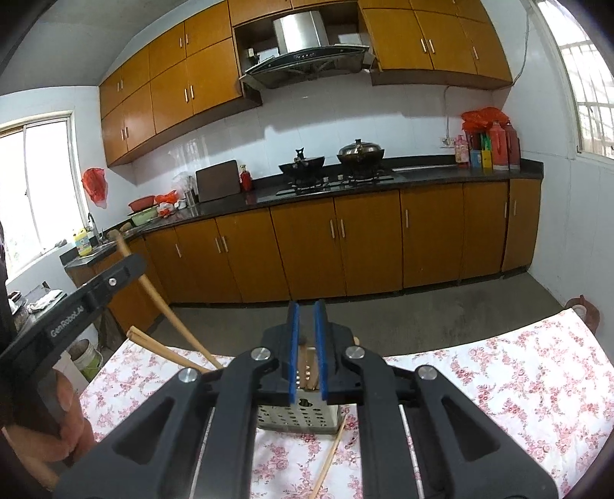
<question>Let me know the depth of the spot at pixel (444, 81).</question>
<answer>1.20 m</answer>
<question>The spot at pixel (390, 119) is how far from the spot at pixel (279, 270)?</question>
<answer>1.40 m</answer>
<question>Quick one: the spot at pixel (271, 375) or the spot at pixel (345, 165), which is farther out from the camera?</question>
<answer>the spot at pixel (345, 165)</answer>
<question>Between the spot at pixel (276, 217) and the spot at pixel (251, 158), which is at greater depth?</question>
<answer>the spot at pixel (251, 158)</answer>
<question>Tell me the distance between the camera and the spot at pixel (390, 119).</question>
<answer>1.53 m</answer>
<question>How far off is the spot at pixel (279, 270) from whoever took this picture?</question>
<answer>1.53 m</answer>
